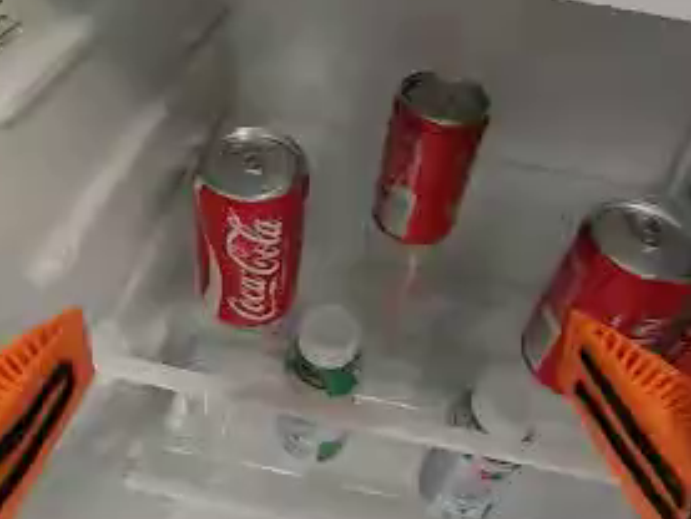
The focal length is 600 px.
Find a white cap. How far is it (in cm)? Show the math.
Position in the image: (328, 338)
Opposite edges: (329, 305), (329, 368)
Span in pixels = 368 - 305 = 63 px
Real span ≈ 3.9 cm
Depth = focal length × real span / span in pixels = 600 × 3.9 / 63 = 37.1 cm
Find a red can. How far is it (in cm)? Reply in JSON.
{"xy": [248, 180], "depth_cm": 28.5}
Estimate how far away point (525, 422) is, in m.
0.334
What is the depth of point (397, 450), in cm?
46.3
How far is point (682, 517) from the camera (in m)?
0.122
